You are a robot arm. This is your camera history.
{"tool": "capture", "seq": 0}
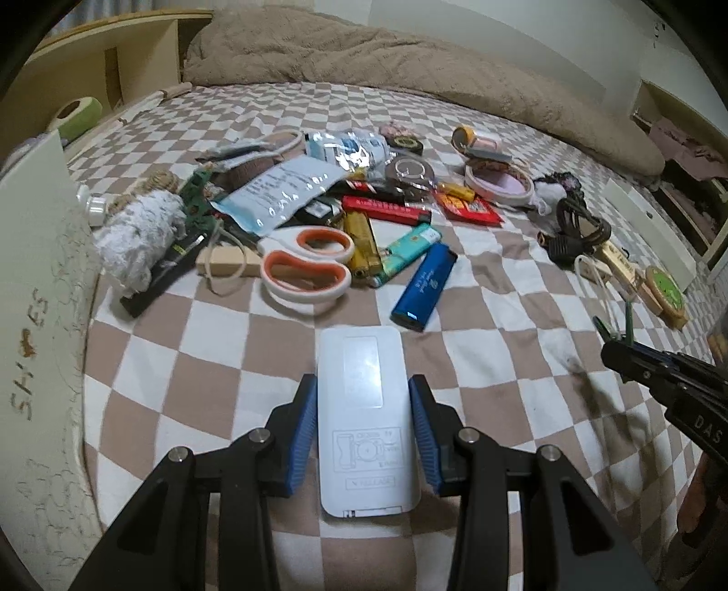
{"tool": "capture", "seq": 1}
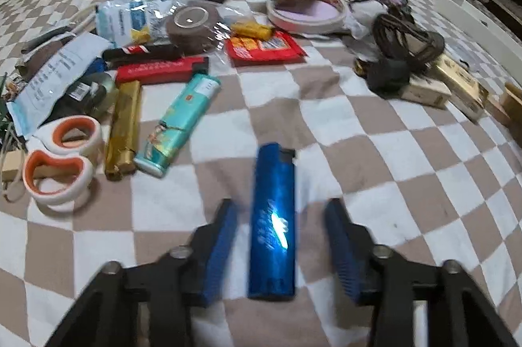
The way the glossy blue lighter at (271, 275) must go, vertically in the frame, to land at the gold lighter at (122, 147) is up.
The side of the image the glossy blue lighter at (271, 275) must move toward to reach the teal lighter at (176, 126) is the left.
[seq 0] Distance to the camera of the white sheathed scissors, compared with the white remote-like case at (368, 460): farther.
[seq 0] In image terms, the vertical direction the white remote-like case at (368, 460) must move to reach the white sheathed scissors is up.
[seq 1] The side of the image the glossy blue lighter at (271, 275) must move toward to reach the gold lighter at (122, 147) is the left.
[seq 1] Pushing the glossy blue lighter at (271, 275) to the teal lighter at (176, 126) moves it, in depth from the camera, farther
